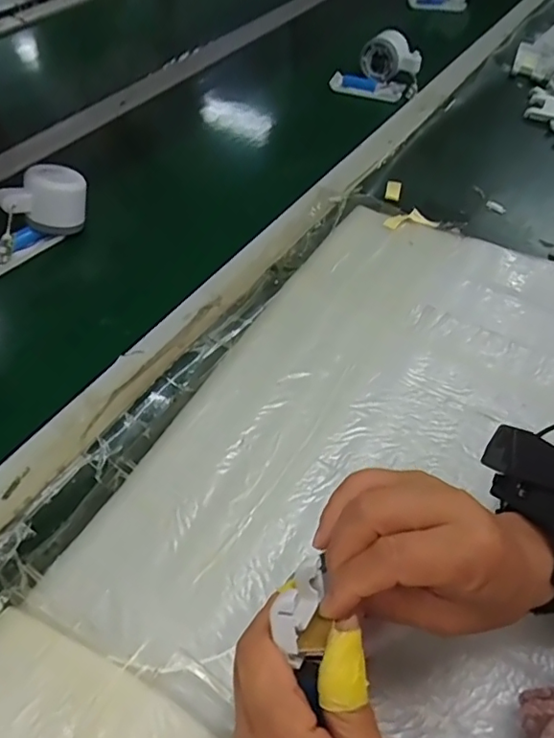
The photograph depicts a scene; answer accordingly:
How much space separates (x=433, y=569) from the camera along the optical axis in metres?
0.231

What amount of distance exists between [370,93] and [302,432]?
1.874ft

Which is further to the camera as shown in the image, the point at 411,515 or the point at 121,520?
the point at 121,520

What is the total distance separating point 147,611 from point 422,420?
0.807ft

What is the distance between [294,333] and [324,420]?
0.304 ft

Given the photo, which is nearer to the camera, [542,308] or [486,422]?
[486,422]

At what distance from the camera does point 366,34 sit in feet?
3.654

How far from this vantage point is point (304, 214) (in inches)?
23.34

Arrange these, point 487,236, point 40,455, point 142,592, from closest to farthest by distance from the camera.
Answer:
point 142,592
point 40,455
point 487,236

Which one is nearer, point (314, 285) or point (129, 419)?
point (129, 419)

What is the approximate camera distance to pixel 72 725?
11.71 inches

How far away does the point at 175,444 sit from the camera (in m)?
0.415

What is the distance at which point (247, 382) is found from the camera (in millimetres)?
448

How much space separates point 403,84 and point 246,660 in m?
0.787

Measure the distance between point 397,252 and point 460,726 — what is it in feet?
1.315

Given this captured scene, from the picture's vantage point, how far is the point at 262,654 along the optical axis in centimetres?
22.7

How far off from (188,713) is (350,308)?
1.094ft

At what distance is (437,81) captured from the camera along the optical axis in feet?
2.532

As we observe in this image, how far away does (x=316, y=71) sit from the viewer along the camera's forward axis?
1.346 metres

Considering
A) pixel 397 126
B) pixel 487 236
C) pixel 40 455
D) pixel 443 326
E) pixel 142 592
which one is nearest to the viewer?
pixel 142 592

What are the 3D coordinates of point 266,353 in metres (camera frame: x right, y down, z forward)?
(-0.009, -0.014, 0.467)

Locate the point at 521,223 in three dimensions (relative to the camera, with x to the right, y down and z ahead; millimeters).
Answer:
(269, -160, 593)

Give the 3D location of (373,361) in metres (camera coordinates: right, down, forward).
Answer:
(0.083, -0.006, 0.465)
